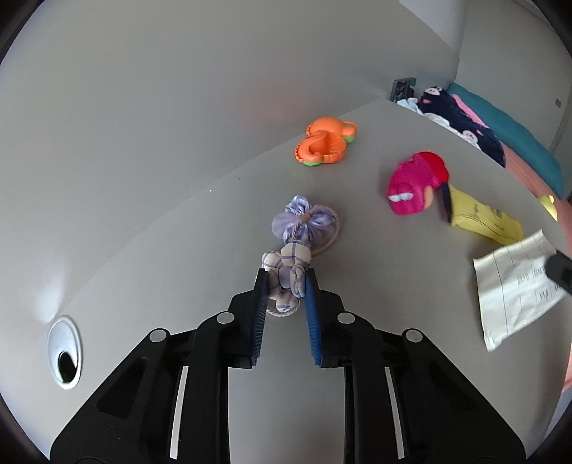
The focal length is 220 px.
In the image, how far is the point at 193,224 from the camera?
0.162 metres

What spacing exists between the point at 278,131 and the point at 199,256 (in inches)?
5.85

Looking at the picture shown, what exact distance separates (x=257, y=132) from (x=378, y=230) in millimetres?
139

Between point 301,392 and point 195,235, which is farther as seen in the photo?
point 195,235

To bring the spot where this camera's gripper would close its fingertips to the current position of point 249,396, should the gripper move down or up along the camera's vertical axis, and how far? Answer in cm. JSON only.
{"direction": "down", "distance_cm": 5.7}

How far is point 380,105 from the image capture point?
1.052ft

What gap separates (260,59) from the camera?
141 millimetres

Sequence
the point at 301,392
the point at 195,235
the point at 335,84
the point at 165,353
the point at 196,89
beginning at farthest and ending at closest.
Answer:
the point at 335,84 > the point at 195,235 > the point at 196,89 > the point at 301,392 > the point at 165,353

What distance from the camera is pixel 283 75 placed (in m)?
0.170

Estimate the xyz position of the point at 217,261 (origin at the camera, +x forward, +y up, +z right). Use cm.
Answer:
(14.4, -2.2, -4.7)

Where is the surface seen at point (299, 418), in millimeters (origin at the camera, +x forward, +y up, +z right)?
(86, -102, 7)

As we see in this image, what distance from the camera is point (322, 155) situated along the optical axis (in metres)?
0.189

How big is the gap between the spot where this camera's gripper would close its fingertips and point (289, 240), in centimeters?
3.0

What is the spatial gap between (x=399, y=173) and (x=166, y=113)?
0.175m

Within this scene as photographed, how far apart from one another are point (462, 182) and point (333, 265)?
21.1cm

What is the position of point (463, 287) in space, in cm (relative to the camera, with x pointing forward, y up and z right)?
(12.7, -4.5, 13.8)

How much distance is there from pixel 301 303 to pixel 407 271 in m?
0.079

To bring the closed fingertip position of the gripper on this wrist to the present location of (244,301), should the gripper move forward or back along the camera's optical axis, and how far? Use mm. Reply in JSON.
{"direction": "back", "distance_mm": 39}

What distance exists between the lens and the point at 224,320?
7.6cm

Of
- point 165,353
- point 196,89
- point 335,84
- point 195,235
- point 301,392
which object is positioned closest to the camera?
point 165,353

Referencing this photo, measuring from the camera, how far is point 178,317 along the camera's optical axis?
0.119 metres

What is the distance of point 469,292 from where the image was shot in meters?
0.124

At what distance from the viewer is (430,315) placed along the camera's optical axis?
0.118 metres

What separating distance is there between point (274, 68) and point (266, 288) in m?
0.179

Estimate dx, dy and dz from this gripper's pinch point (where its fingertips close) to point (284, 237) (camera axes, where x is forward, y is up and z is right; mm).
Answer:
(13, 30, -1)

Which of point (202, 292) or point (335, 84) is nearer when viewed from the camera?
point (202, 292)

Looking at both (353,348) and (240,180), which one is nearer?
(353,348)
